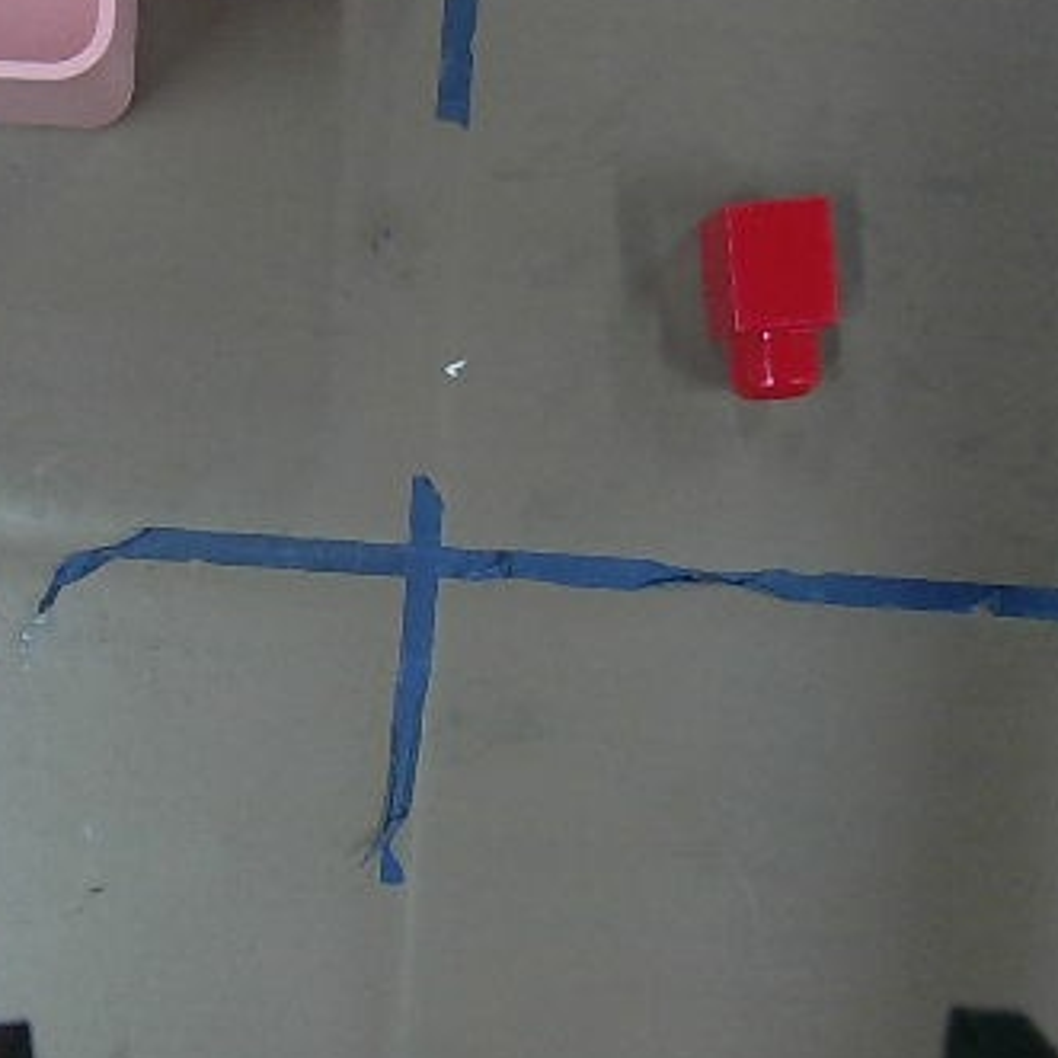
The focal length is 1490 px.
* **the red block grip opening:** 1.4 inches.
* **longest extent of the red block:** 2.2 inches.
